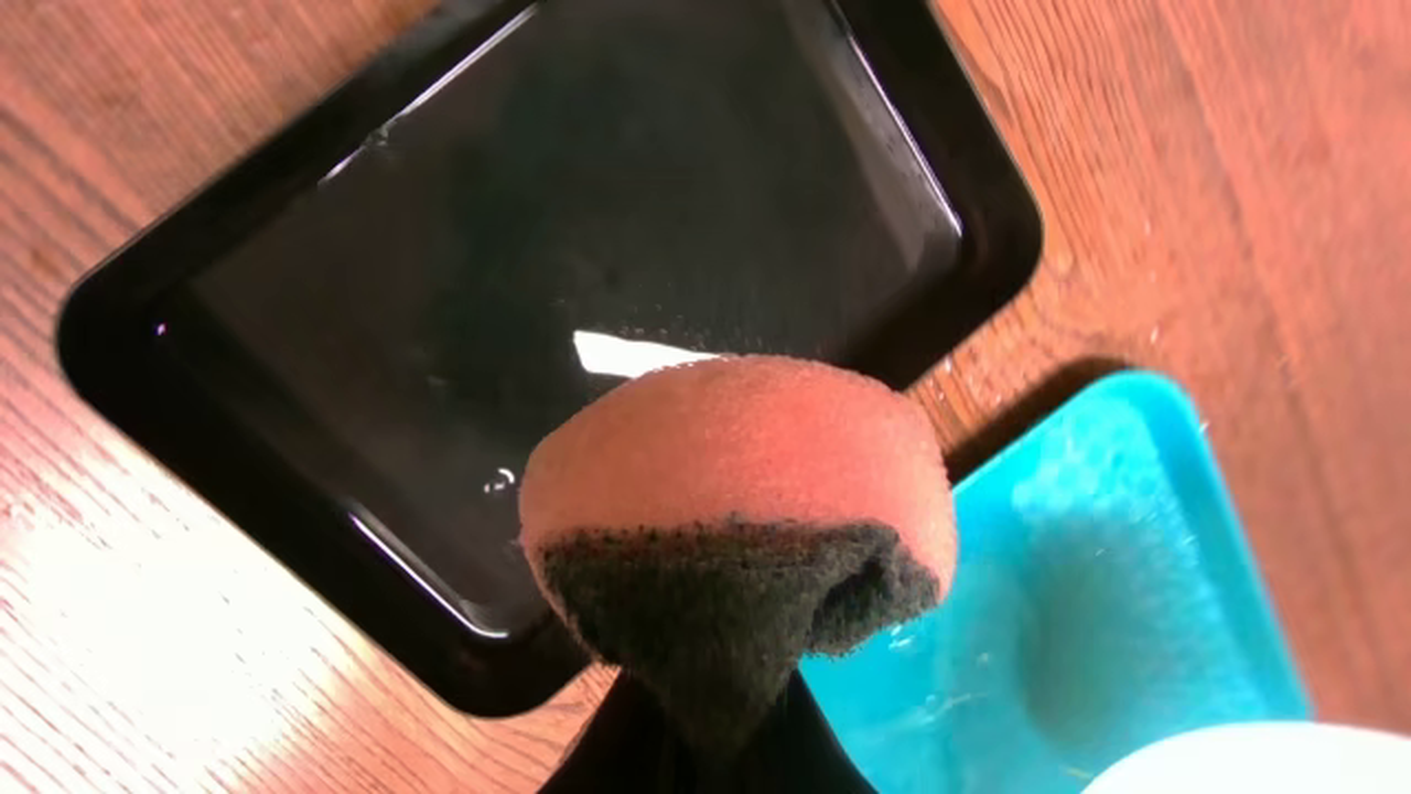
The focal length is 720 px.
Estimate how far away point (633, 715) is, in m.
0.066
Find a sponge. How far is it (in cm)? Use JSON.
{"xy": [737, 517], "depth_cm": 6.8}
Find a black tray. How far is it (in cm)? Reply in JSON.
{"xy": [320, 338], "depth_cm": 24.0}
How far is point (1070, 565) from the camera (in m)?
0.350
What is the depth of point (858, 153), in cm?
27.4
